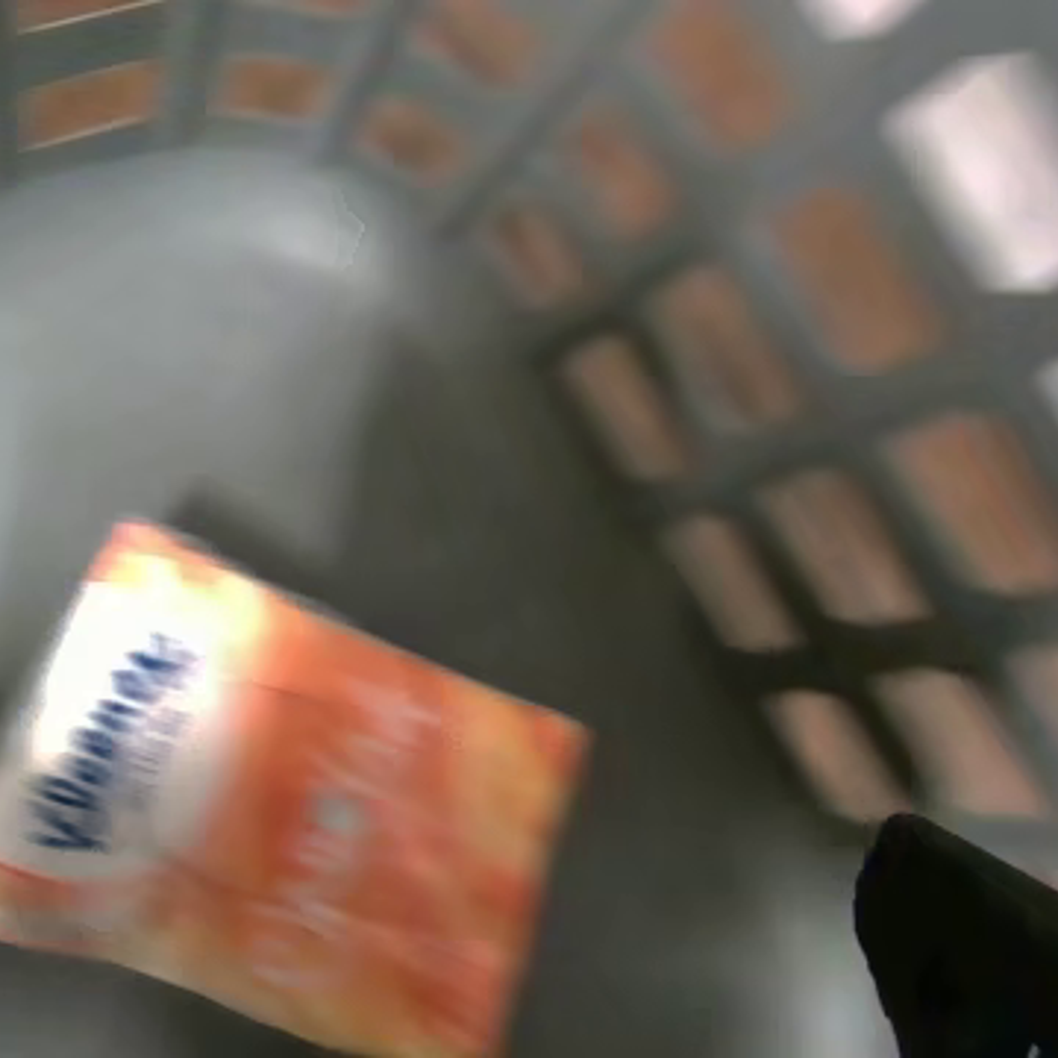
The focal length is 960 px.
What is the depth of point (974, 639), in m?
0.140
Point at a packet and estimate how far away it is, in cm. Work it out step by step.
Position in the image: (265, 812)
Edges: (22, 715), (539, 884)
Size in the image = √((539 - 22)² + (884 - 715)²) = 544 px
Real size ≈ 7.5 cm
Depth = focal length × real size / size in the image = 960 × 7.5 / 544 = 13.2 cm
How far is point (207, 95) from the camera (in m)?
0.157
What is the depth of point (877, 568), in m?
0.147
